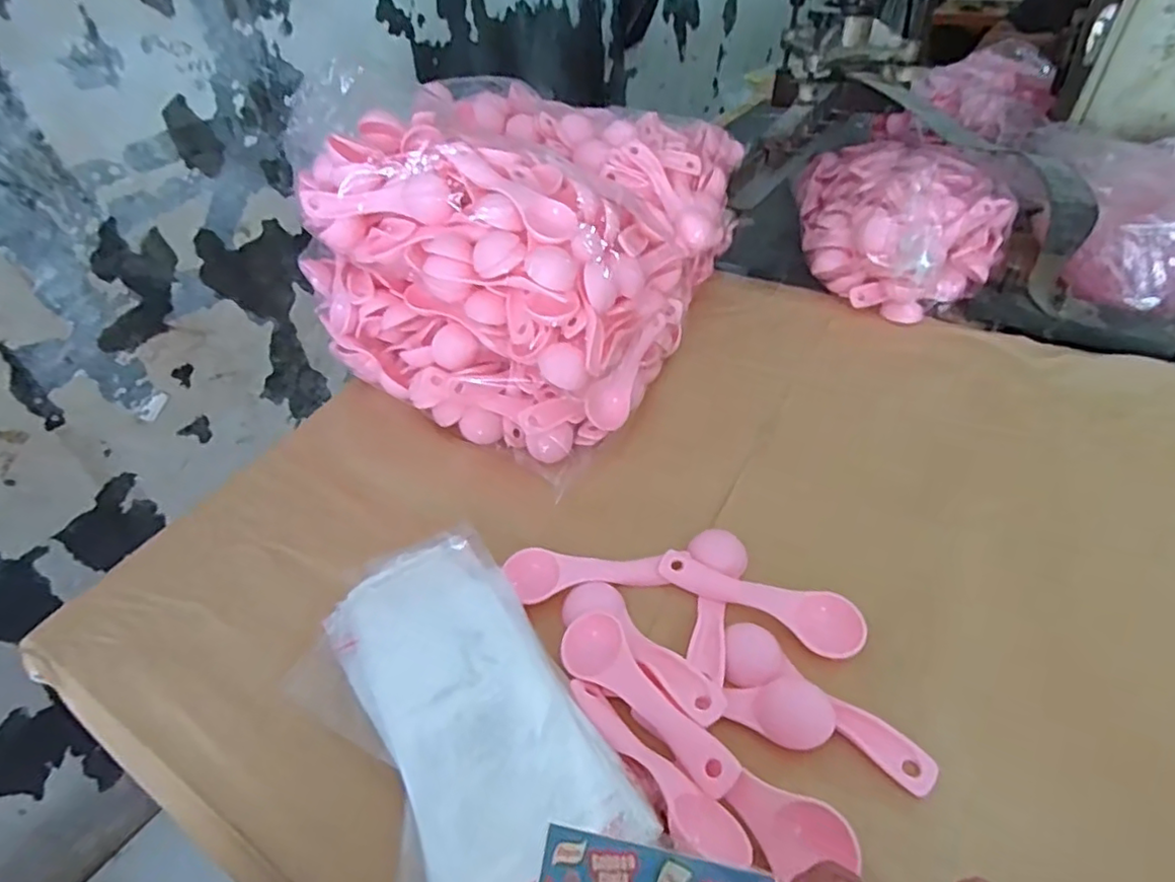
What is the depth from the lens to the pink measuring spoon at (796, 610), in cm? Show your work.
Edges: (667, 551), (863, 647)
True size across the view ≈ 12.4 cm
Apparent size = √((863 − 667)² + (647 − 551)²) = 218 px
Focal length ≈ 630 px
Depth = focal length × true size ÷ apparent size = 630 × 12.4 ÷ 218 = 35.8 cm
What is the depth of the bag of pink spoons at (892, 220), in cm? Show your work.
Edges: (798, 209), (1018, 209)
True size across the view ≈ 22.0 cm
Apparent size = 1018 − 798 = 220 px
Depth = focal length × true size ÷ apparent size = 630 × 22.0 ÷ 220 = 63.0 cm
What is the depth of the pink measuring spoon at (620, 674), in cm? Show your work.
Edges: (570, 624), (732, 787)
True size across the view ≈ 11.3 cm
Apparent size = √((732 − 570)² + (787 − 624)²) = 230 px
Depth = focal length × true size ÷ apparent size = 630 × 11.3 ÷ 230 = 31.0 cm
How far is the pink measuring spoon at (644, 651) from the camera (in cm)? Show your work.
Edges: (569, 592), (725, 707)
True size across the view ≈ 10.2 cm
Apparent size = √((725 − 569)² + (707 − 592)²) = 194 px
Depth = focal length × true size ÷ apparent size = 630 × 10.2 ÷ 194 = 33.1 cm
